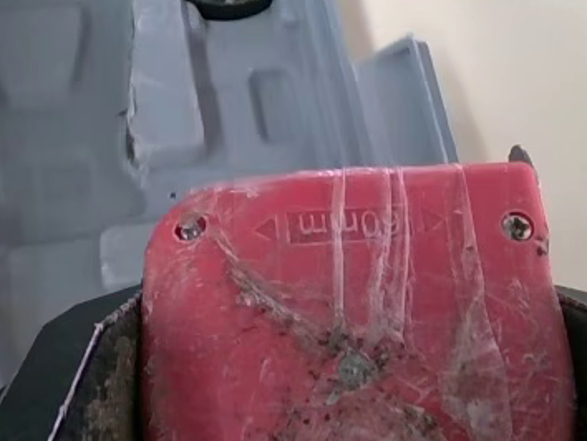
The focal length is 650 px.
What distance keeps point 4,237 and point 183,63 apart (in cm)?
6.7

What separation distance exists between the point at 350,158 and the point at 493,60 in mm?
77

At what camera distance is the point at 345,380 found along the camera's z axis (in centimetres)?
8.3

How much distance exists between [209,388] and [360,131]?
112 millimetres

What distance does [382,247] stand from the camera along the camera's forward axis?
8.8 centimetres

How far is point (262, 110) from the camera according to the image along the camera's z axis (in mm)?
189

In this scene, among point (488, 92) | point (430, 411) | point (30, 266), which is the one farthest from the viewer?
point (488, 92)

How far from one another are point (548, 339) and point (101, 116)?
5.44 inches

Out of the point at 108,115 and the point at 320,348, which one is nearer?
the point at 320,348

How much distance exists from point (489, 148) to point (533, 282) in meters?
0.131

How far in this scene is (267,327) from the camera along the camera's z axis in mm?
85

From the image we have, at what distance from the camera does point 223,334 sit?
85 millimetres

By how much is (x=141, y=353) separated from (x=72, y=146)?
105mm

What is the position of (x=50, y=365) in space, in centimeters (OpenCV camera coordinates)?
(-2.7, 1.6, 7.1)

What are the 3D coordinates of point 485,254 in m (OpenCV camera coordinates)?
(0.026, 0.005, 0.089)

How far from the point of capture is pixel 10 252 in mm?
165

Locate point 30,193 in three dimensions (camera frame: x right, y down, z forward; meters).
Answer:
(-0.069, -0.007, 0.172)

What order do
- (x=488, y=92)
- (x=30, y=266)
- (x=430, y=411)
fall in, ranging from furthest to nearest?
(x=488, y=92) > (x=30, y=266) > (x=430, y=411)

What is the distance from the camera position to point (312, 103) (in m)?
0.192

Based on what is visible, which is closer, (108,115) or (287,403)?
(287,403)

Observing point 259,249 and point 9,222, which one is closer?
point 259,249

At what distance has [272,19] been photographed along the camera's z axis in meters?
0.201

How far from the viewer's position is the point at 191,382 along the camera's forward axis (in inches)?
3.32
